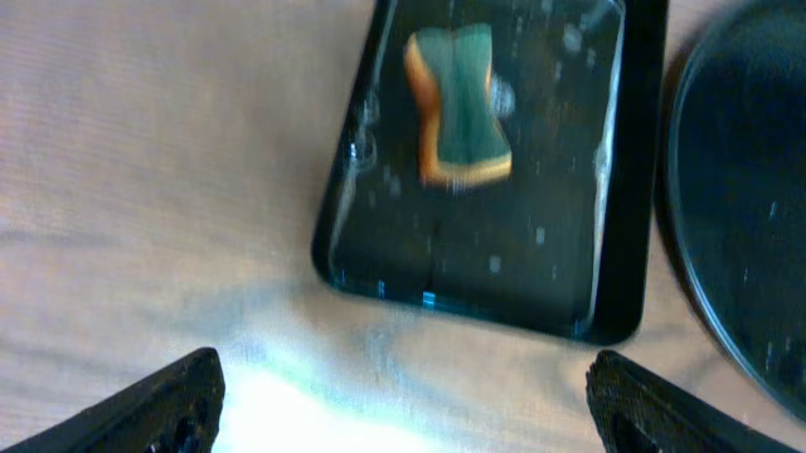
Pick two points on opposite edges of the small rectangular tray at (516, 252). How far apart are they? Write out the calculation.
Real span ≈ 19.5 cm
Edge pixels: (338, 145), (653, 174)
Apparent span = √((653 − 338)² + (174 − 145)²) = 316 px
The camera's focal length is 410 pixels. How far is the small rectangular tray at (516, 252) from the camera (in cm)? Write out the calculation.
Distance from the camera = focal length × real span / apparent span = 410 × 19.5 / 316 = 25.3 cm
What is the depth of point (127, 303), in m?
0.225
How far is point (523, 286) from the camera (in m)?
0.257
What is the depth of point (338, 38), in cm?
27.2
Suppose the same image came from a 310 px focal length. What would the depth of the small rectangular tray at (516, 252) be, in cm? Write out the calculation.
Distance from the camera = focal length × real span / apparent span = 310 × 19.5 / 316 = 19.1 cm
